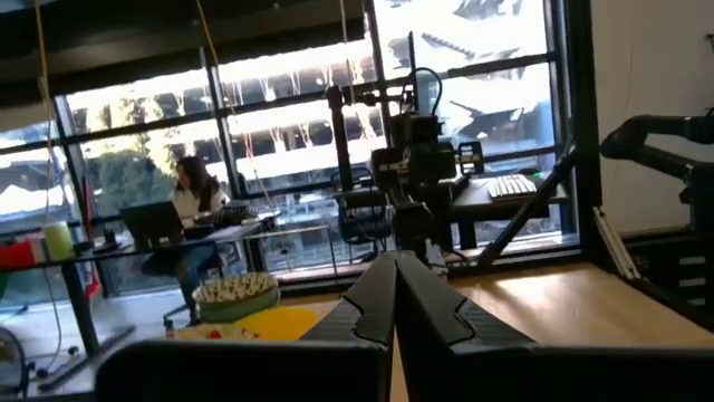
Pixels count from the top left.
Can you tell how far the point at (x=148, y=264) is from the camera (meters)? 2.34 metres.
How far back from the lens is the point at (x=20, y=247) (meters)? 2.03 metres, roughly.
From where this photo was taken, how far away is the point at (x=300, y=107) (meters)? 3.16 metres from the camera.
